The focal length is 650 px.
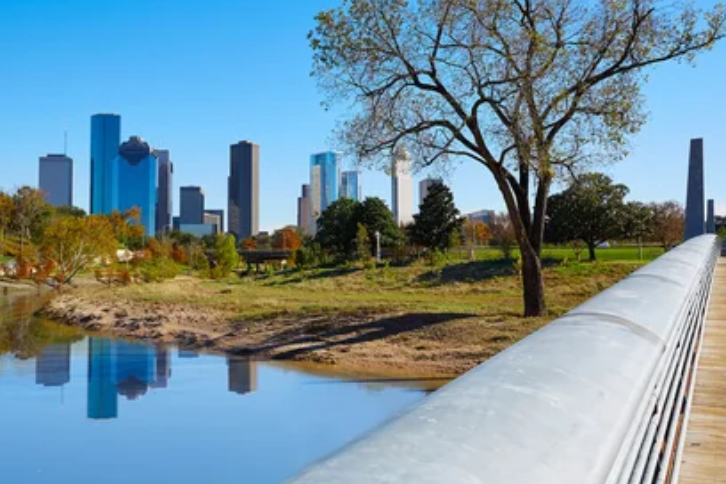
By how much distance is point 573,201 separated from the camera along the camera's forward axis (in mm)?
40668

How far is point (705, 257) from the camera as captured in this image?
9.34m

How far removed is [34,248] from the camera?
51383 millimetres

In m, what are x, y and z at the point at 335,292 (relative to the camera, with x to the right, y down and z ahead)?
(-1.15, 2.08, 26.97)

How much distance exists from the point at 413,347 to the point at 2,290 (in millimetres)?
34438

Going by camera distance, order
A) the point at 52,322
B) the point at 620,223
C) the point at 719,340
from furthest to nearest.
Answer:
the point at 620,223
the point at 52,322
the point at 719,340

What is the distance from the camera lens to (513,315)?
16068 millimetres

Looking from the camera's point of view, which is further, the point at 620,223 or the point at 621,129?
the point at 620,223

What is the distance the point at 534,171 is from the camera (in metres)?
15.4

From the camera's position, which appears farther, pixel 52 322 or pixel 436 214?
pixel 436 214

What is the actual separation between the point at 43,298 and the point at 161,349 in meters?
22.5

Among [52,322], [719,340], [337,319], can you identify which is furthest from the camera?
[52,322]

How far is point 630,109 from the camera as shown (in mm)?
15319

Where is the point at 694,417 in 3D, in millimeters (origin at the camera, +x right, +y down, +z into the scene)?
(2168, 1144, 4432)

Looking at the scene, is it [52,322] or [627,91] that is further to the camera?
[52,322]

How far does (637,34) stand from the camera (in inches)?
591

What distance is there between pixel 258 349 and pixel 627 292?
45.5 ft

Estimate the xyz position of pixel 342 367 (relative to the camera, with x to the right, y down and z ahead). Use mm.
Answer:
(-437, 2623, 13815)

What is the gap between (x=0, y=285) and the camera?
139ft

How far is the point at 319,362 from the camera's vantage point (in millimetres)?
14378

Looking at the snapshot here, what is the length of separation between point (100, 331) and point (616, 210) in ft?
103

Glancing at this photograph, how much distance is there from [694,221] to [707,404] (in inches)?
1409

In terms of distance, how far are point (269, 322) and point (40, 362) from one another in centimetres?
590
